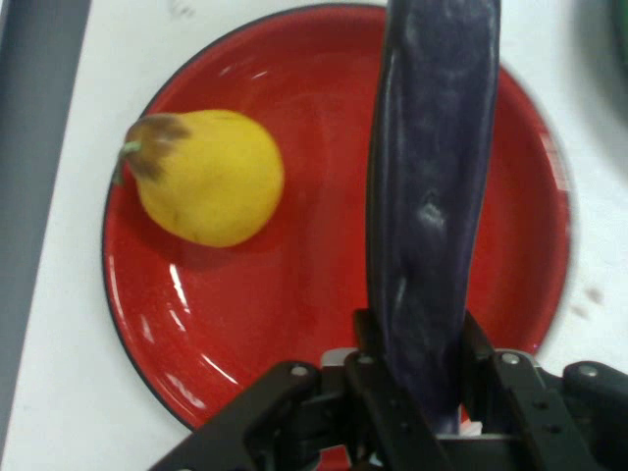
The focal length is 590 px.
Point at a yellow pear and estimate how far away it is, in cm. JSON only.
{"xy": [206, 177], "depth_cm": 27.8}
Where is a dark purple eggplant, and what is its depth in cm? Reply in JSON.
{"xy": [433, 186], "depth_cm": 15.6}
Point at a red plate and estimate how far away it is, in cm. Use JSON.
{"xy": [305, 295], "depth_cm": 33.5}
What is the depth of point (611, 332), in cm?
30.6
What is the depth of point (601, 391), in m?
0.13
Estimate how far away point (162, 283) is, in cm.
34.4
